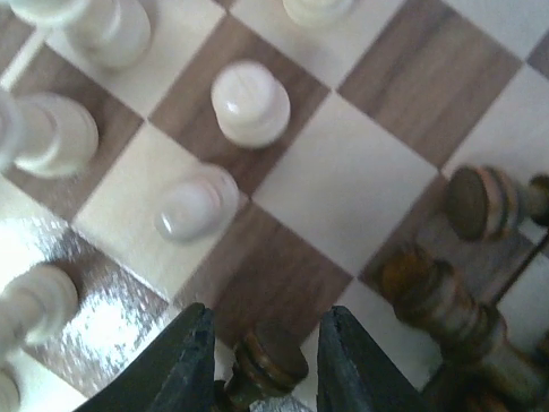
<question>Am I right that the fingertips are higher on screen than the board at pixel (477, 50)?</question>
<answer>no</answer>
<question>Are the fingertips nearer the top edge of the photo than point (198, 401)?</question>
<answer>yes</answer>
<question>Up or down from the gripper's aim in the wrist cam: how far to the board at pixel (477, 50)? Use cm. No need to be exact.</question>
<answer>up 5 cm</answer>
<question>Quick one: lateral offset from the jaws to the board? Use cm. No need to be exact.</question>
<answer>right 5 cm</answer>
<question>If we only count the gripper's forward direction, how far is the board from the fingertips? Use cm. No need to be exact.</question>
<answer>3 cm</answer>
